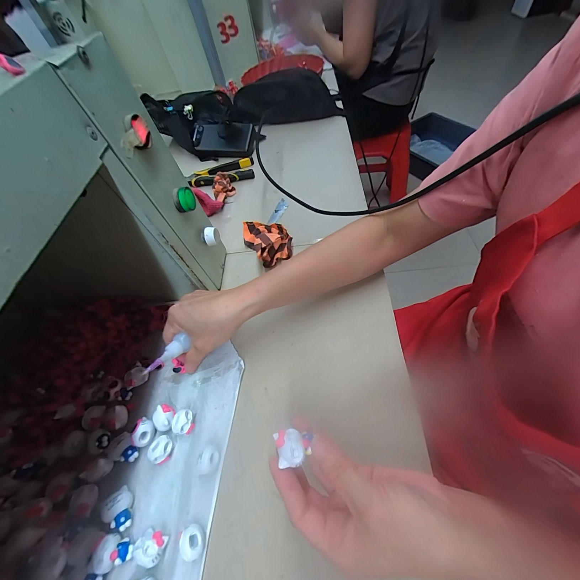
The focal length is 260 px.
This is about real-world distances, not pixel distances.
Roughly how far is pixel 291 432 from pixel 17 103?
0.924 ft

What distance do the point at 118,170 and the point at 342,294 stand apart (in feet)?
0.941

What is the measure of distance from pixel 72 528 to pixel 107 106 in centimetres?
38.3

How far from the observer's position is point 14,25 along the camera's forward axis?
3.262 feet

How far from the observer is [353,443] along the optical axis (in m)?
0.271

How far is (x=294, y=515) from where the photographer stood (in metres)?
0.187

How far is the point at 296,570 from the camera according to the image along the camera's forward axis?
227mm

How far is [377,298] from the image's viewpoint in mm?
353

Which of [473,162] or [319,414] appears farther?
[319,414]

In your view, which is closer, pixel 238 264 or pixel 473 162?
pixel 473 162

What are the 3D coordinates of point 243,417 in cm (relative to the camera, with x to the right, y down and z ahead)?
(-5.4, 14.7, 30.3)

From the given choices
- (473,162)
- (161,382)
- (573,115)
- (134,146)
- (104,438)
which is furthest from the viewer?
(161,382)

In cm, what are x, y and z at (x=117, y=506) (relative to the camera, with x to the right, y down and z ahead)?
(-16.4, 20.6, 25.0)

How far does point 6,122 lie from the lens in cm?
14.8

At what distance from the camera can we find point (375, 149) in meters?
1.015

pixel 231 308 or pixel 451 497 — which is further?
pixel 231 308

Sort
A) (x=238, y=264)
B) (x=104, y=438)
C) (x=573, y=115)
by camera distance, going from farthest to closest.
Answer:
(x=238, y=264)
(x=104, y=438)
(x=573, y=115)

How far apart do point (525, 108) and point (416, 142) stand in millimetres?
1869

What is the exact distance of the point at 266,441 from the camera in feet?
0.944

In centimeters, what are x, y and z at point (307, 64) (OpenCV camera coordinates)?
(5.4, -68.3, 79.3)

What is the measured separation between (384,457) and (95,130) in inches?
15.12

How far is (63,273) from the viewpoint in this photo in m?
0.385

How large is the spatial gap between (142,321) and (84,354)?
7.5 cm
